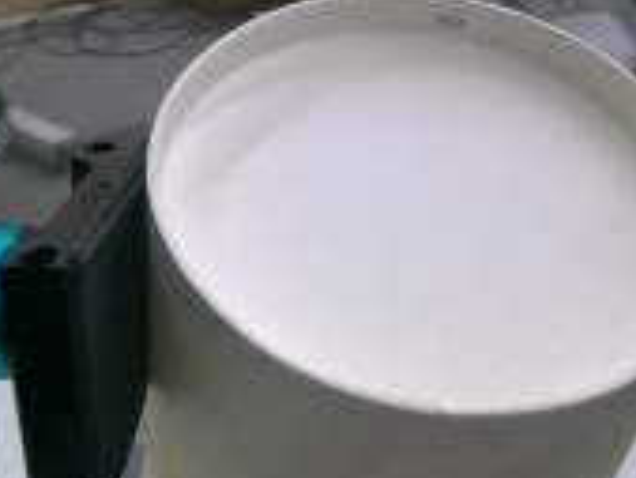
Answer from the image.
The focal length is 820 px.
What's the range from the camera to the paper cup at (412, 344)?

That's 7.4 centimeters.

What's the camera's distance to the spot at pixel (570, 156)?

Around 9.0 centimeters.

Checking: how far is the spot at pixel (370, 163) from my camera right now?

I'd estimate 8.8 centimeters.

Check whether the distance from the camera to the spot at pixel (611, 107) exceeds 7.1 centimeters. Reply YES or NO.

YES.

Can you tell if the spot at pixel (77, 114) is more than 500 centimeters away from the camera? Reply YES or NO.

NO.

